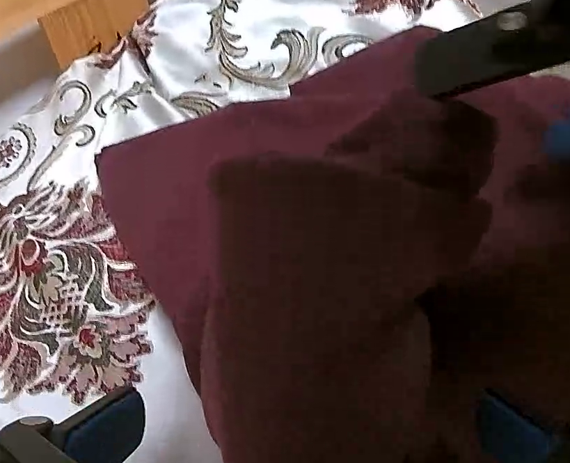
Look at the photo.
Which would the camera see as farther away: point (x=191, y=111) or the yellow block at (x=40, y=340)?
Not in this picture.
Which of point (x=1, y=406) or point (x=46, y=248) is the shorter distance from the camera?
Point (x=1, y=406).
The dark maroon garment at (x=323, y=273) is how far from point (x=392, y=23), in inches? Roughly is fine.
Around 12 inches.
